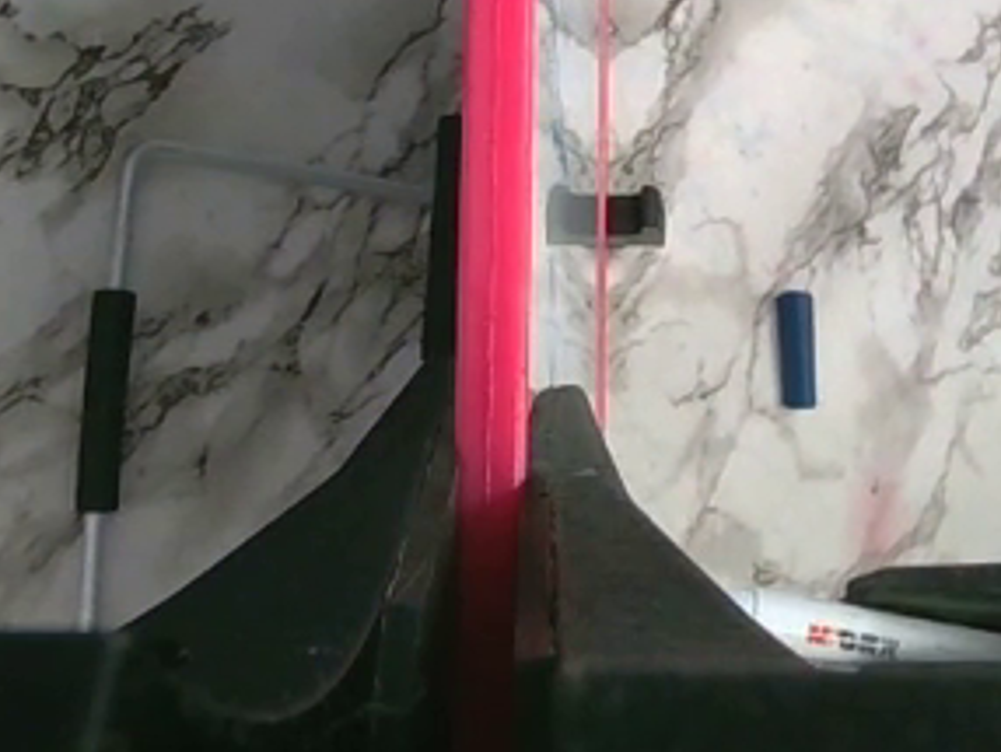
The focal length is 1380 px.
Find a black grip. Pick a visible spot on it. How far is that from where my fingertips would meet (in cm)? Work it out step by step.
Where the fingertips would meet: at (489, 417), depth ≈ 14.9 cm
Black grip: at (113, 306), depth ≈ 33.4 cm
Forward = object depth - fingertip depth = 33.4 - 14.9 = 18.5 cm
Right of the fingertips ≈ -10.0 cm
Down from the fingertips ≈ -0.4 cm
Straight-line distance = √(forward² + right² + down²) = √(18.5² + (-10.0)² + (-0.4)²) = 21.0 cm
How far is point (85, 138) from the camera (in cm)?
33.5
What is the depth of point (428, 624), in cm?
8.4
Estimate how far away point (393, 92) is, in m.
0.396
